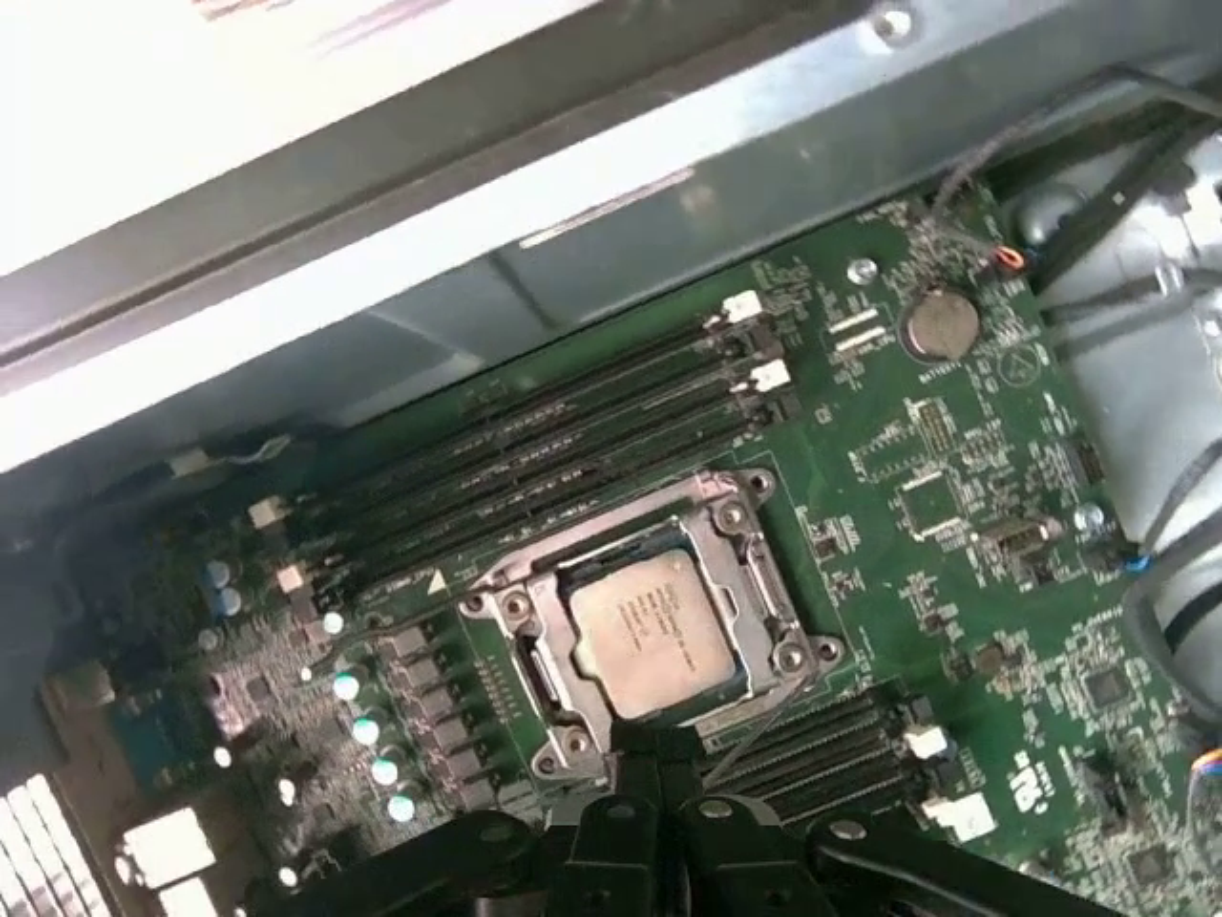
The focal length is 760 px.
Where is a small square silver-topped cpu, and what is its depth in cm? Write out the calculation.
Pixel: (650, 637)
Opposite edges: (577, 665), (713, 609)
Size in pixels = √((713 - 577)² + (665 - 609)²) = 147 px
Actual size ≈ 4.4 cm
Depth = focal length × actual size / size in pixels = 760 × 4.4 / 147 = 22.7 cm
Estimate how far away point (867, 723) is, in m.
0.23
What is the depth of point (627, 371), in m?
0.23
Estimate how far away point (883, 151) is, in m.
0.17
